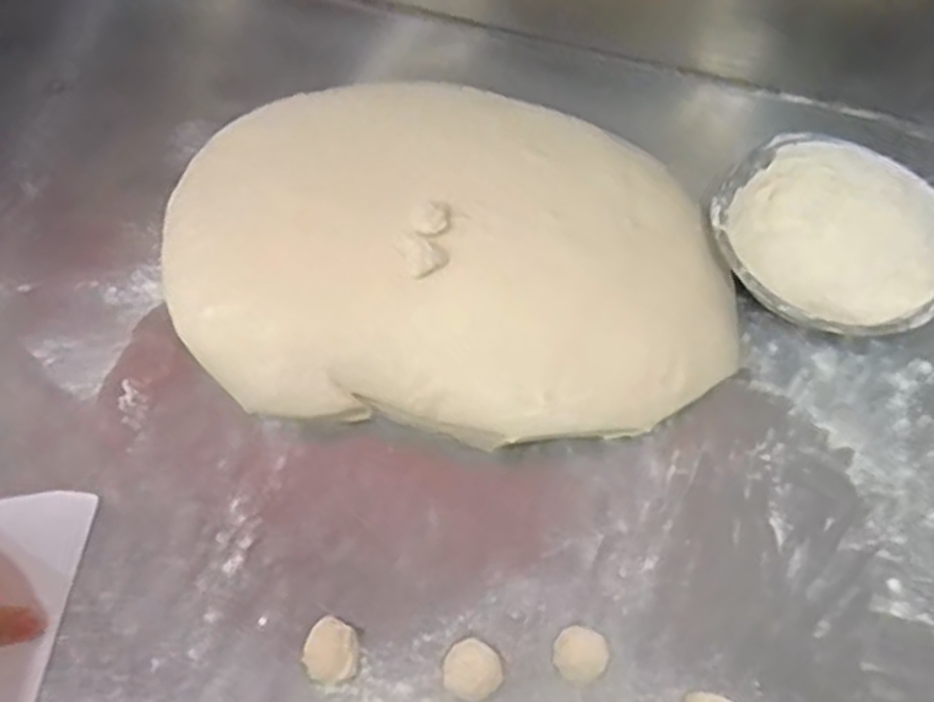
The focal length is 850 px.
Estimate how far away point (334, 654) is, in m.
0.485
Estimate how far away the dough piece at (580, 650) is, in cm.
50.7
